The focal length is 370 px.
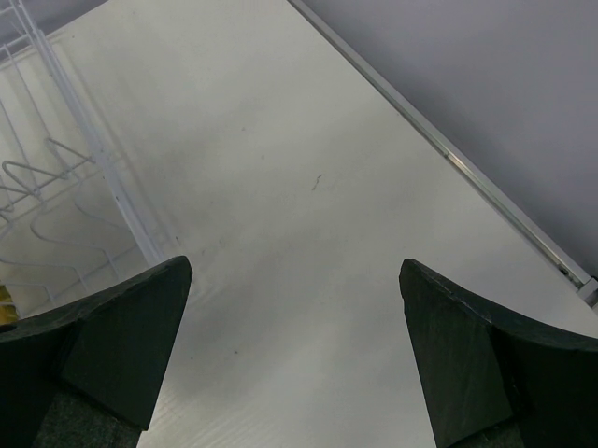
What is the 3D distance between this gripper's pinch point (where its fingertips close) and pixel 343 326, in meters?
0.203

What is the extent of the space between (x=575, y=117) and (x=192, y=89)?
36.8cm

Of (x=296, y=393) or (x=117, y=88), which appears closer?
(x=296, y=393)

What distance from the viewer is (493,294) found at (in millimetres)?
337

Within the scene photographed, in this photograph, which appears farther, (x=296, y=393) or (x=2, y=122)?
(x=2, y=122)

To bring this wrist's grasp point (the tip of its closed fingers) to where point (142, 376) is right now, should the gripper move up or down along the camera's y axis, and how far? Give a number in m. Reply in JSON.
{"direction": "down", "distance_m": 0.028}

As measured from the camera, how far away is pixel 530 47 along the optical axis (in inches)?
10.98

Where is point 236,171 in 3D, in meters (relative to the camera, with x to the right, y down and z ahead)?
(-0.072, -0.053, 0.380)

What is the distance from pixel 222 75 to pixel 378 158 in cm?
20.1

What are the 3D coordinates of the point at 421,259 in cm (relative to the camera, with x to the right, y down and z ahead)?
(10.9, 3.5, 34.9)

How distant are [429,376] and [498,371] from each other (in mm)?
46

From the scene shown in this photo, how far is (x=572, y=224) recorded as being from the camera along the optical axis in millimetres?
354

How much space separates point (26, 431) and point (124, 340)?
31 mm

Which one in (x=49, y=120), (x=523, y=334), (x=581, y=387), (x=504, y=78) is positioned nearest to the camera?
(x=581, y=387)

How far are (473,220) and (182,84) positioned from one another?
34.5 cm

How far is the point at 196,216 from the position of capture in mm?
367

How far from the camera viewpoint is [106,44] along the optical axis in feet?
1.416

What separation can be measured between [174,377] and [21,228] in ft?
0.724

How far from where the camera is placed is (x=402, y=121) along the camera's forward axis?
0.391 metres

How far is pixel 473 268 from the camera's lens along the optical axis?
345mm

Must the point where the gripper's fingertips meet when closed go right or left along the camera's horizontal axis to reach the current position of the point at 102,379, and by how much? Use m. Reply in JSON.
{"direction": "left", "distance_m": 0.044}

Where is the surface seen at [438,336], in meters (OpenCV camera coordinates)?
(0.038, 0.033, 0.106)

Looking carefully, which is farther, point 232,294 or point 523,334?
point 232,294

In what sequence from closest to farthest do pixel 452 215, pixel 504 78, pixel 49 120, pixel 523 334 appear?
pixel 523 334
pixel 504 78
pixel 452 215
pixel 49 120

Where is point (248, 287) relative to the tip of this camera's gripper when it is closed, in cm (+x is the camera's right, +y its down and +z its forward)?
(-5.0, 4.3, 19.7)

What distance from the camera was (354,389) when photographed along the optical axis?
1.044ft

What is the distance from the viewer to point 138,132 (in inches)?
15.60
